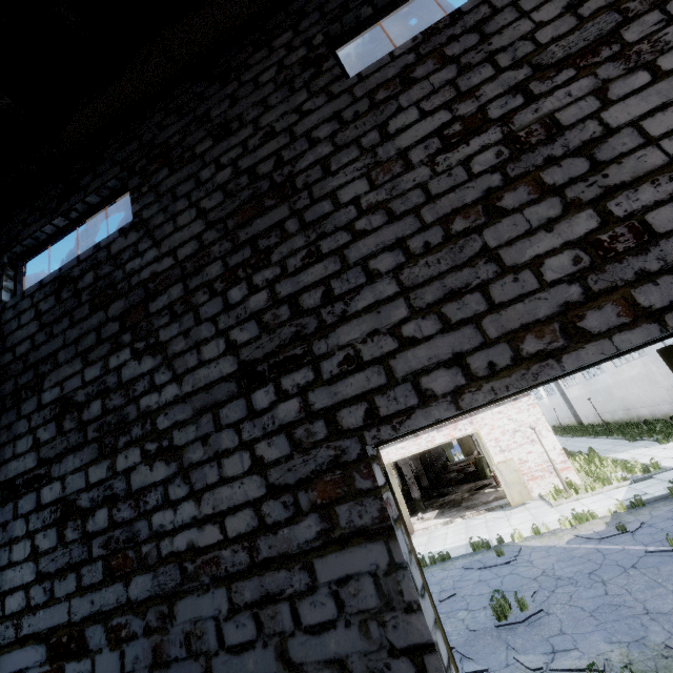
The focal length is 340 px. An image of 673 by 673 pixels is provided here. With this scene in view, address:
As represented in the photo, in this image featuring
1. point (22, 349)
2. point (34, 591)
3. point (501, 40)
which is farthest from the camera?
point (22, 349)

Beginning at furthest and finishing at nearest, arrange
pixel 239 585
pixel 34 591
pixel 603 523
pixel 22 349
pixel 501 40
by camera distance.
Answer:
pixel 603 523, pixel 22 349, pixel 34 591, pixel 501 40, pixel 239 585

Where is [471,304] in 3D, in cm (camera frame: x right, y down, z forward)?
(118, -28, 294)

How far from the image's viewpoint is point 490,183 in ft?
10.4

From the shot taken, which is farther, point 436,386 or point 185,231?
point 185,231

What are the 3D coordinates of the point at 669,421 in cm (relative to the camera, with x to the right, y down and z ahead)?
(2505, 637, 2533)

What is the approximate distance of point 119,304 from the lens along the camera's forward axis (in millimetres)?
4555

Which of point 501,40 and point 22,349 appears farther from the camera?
point 22,349

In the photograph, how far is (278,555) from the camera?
2955 millimetres

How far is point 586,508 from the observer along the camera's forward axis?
43.8 ft

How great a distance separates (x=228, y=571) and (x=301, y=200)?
3.87 meters

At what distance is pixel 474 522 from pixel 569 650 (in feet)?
38.8

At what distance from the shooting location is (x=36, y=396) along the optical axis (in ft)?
15.3

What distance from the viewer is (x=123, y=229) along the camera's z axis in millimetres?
4953

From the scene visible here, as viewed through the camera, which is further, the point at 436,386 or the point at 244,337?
the point at 244,337

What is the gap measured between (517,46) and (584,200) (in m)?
1.93

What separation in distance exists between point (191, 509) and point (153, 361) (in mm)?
1772

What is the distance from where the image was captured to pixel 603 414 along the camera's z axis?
36.3 m

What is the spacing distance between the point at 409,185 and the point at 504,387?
219 centimetres

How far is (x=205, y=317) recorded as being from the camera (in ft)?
13.0

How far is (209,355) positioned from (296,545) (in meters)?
2.11

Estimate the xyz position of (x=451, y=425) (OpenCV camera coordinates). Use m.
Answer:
(6.85, 5.29, 20.02)

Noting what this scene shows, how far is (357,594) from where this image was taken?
2664 mm
